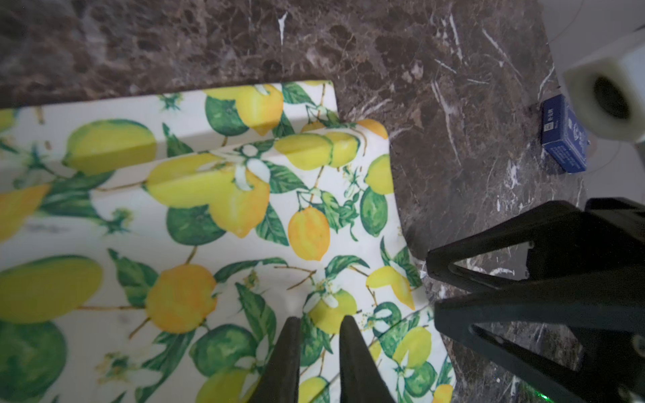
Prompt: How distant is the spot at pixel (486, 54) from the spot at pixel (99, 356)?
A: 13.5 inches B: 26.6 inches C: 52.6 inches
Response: A: 13.5 inches

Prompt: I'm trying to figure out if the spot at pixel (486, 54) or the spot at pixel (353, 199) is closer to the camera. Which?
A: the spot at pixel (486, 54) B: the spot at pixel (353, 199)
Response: B: the spot at pixel (353, 199)

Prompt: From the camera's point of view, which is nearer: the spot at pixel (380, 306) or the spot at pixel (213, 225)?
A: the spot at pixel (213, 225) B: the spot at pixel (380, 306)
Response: A: the spot at pixel (213, 225)

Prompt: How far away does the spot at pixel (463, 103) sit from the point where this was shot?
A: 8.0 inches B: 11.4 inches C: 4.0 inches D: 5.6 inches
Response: A: 8.0 inches

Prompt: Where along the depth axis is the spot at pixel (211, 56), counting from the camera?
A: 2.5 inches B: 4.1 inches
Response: B: 4.1 inches

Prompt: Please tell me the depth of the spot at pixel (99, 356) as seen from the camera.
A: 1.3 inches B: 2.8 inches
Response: B: 2.8 inches

